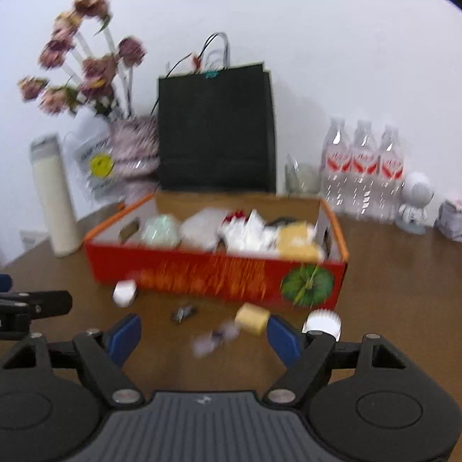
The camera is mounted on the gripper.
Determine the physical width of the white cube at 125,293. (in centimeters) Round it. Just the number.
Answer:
3
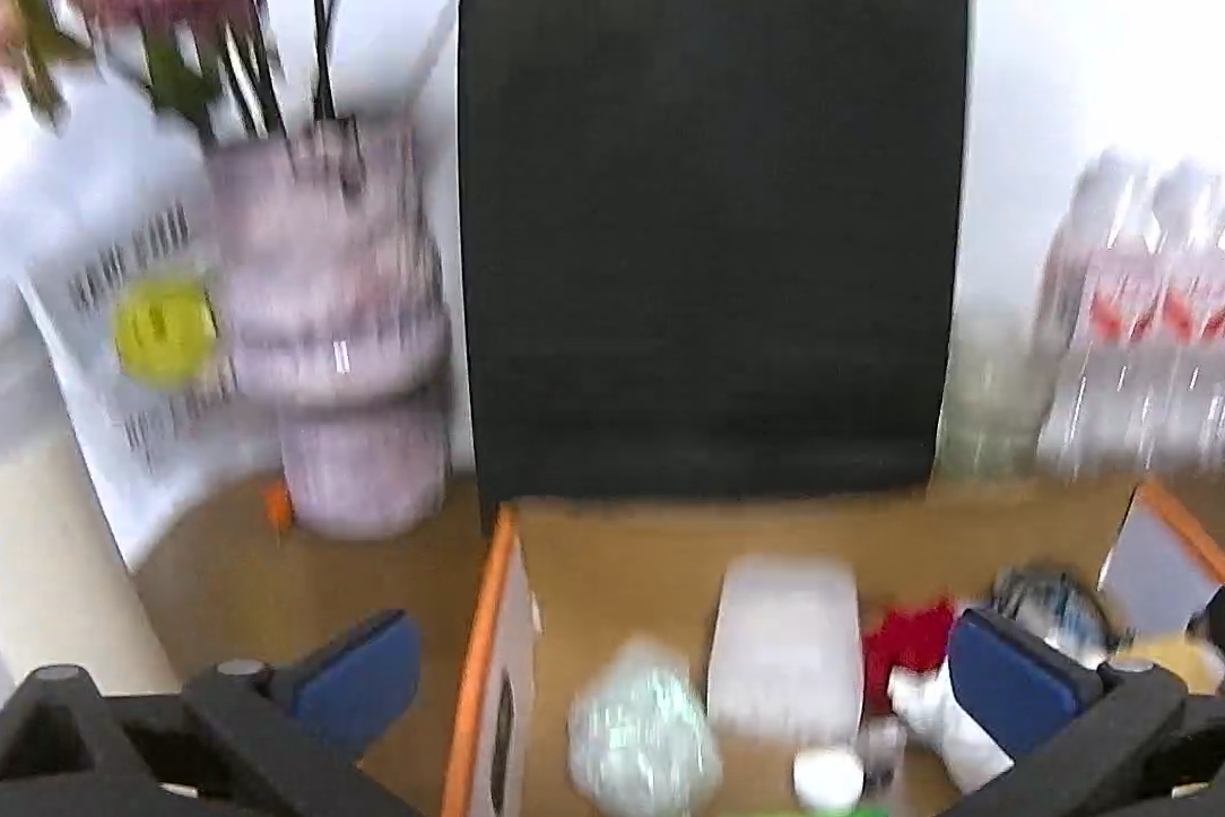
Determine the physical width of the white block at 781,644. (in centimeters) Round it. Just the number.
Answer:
6
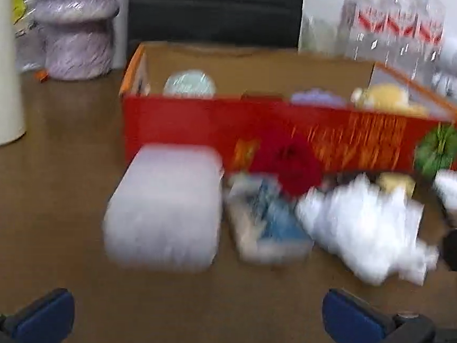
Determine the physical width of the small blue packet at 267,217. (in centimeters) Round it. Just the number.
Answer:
4
